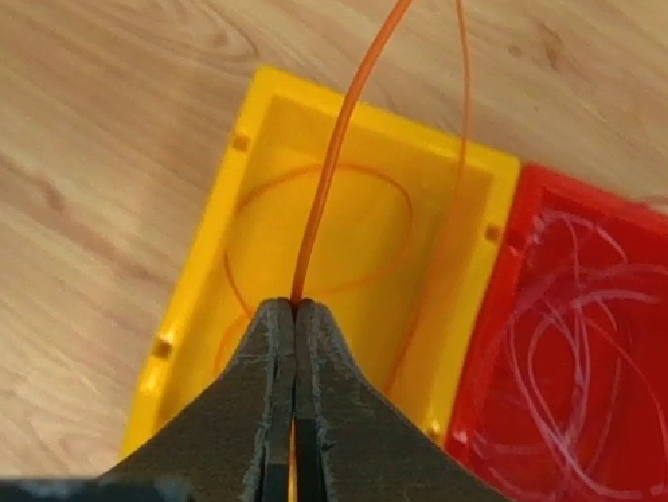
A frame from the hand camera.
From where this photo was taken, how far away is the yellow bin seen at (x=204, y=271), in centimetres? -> 34.5 cm
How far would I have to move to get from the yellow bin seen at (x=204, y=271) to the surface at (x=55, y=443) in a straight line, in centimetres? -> 12.6 cm
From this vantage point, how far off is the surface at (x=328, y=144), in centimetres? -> 38.4 cm
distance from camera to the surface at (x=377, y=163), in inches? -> 16.3 in
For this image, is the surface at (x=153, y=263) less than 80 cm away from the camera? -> Yep
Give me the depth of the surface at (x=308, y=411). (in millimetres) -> 97 mm
